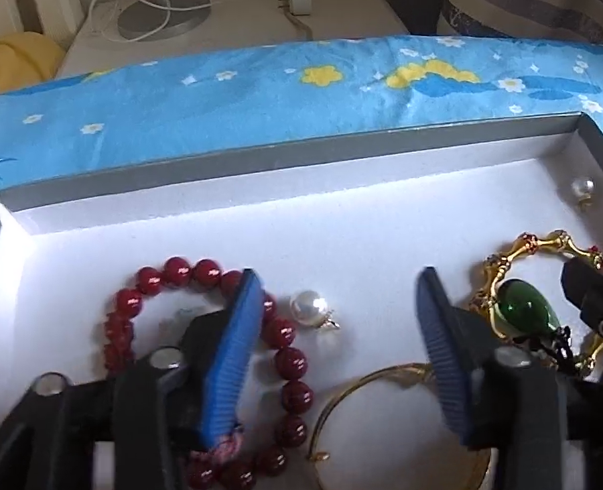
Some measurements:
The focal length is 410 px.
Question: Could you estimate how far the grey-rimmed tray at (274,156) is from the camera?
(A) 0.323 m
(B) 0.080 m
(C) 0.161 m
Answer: C

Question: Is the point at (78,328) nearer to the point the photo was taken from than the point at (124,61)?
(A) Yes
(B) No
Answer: A

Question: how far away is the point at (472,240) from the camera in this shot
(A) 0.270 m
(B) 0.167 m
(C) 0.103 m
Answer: B

